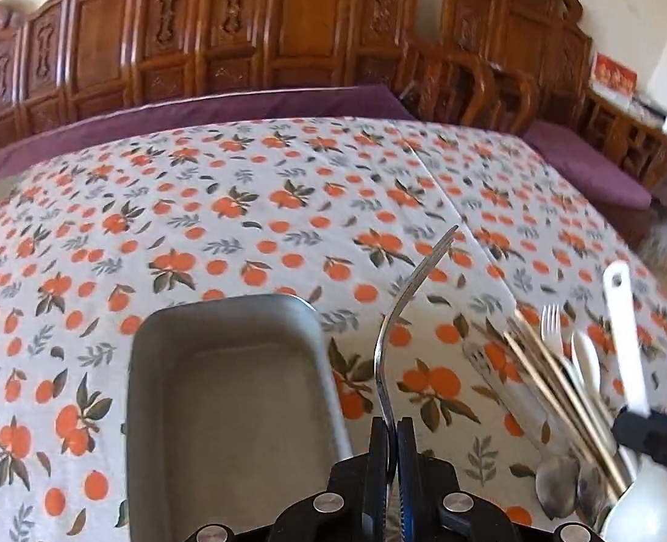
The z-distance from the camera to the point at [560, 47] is 45in.
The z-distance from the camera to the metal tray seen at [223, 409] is 9in.
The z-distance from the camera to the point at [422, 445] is 9in.
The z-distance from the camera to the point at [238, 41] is 40in.
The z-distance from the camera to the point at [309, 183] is 18in.
